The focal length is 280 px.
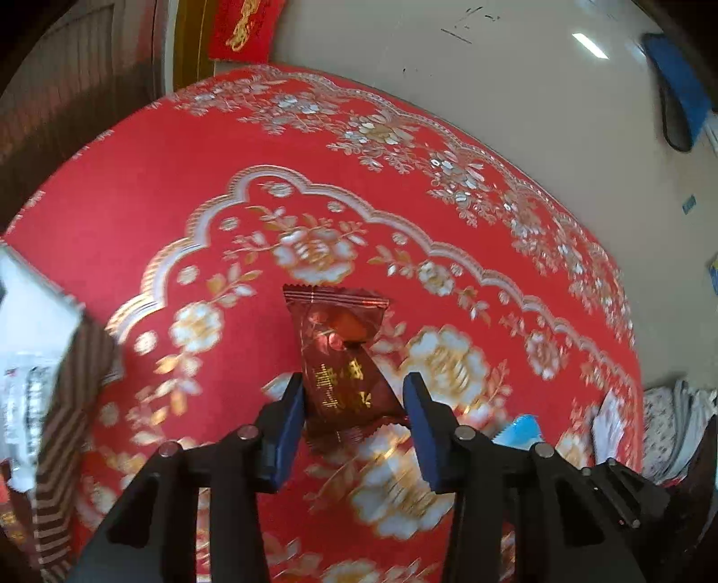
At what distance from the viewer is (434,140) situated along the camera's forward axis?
0.992 ft

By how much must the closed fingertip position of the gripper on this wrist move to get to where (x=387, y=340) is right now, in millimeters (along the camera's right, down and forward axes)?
(19, -17, 23)

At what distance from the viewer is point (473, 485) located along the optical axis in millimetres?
53

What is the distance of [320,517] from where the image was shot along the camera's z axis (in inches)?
3.99

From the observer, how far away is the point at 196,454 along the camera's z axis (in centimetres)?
6.6

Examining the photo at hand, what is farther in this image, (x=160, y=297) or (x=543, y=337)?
(x=543, y=337)

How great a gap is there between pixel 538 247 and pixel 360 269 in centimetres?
23.5

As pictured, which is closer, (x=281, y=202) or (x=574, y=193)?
(x=281, y=202)

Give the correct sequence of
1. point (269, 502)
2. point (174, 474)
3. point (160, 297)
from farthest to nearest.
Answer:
point (160, 297) → point (269, 502) → point (174, 474)

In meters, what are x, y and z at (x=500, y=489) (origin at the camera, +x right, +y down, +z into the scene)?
(0.035, 0.044, 0.049)

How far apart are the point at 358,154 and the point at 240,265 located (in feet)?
0.528

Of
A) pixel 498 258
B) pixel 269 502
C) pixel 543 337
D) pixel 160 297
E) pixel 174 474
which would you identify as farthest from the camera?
pixel 498 258

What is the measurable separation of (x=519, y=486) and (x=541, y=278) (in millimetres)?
248

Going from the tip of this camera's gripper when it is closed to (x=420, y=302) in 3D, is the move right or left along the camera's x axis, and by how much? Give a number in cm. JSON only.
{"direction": "right", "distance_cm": 4.2}

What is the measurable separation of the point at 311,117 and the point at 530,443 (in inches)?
13.60

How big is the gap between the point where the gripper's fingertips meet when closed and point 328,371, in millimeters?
33

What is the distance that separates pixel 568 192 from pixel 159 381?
60.9 centimetres

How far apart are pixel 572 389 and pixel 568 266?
6.99 inches

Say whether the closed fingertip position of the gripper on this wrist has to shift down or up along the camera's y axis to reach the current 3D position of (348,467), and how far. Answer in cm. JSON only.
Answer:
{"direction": "down", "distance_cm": 4.2}

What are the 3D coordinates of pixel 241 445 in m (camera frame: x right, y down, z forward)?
(-0.032, 0.039, 0.067)

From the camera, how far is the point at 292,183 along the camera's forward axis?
7.37 inches

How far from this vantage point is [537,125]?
0.303 meters

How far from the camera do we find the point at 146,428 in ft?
0.307

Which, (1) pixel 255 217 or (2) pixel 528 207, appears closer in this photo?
(1) pixel 255 217

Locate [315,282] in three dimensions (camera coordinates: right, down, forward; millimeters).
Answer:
(-23, -15, 156)

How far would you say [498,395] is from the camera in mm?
160

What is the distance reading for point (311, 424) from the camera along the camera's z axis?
0.104m
